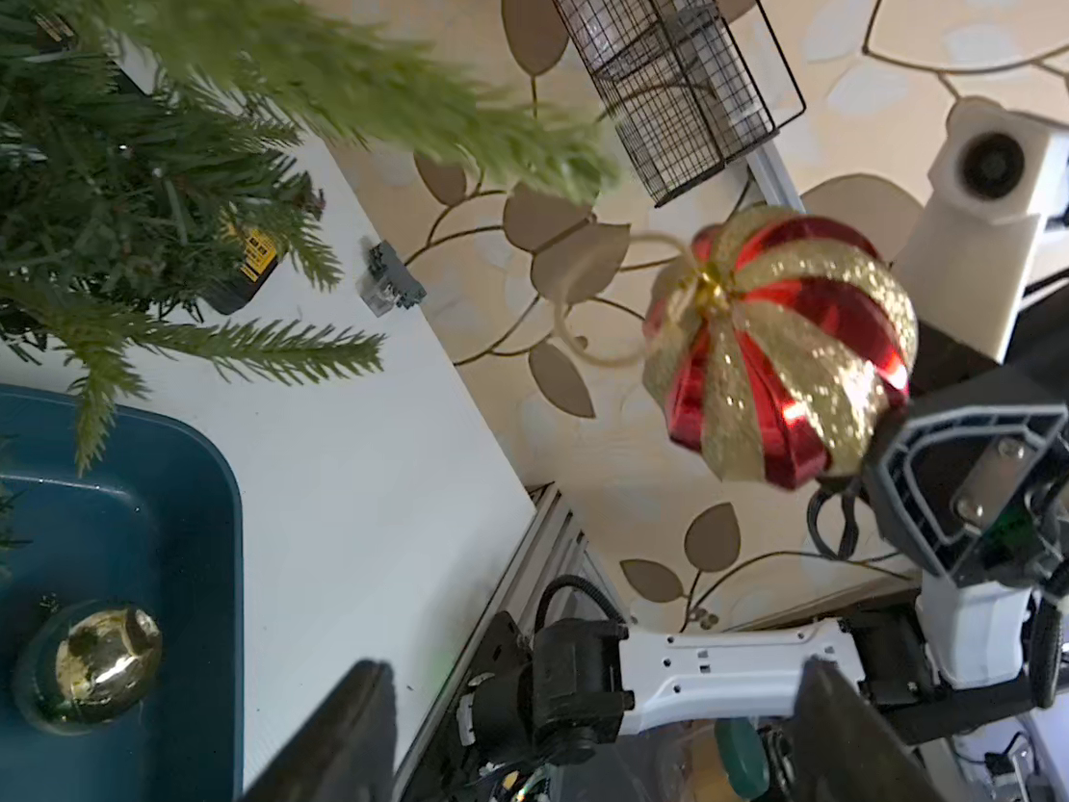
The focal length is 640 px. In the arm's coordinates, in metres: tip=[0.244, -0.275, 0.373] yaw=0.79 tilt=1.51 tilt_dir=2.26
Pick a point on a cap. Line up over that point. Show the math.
Cap: pixel (708, 287)
Where the gripper would land: left of the picture
Offset right in the picture ≈ 0.007 m
Offset up in the picture ≈ 0.091 m
Picture right, in the arm's axes = (cos(yaw), sin(yaw)) = (cos(0.79), sin(0.79)) = (0.704, 0.710)
Picture up, in the arm's axes = (-sin(yaw), cos(yaw)) = (-0.710, 0.704)
Move = offset right * picture right + offset up * picture up = 0.007 * (0.704, 0.710) + 0.091 * (-0.710, 0.704) = (-0.060, 0.069) m
Goal = tip + move = (0.244, -0.275) + (-0.060, 0.069) = (0.184, -0.206) m
Distance to move = sqrt((-0.060)^2 + 0.069^2) = 0.091 m
Lined up already (within 0.02 m)? 0.091 >= 0.02, so no
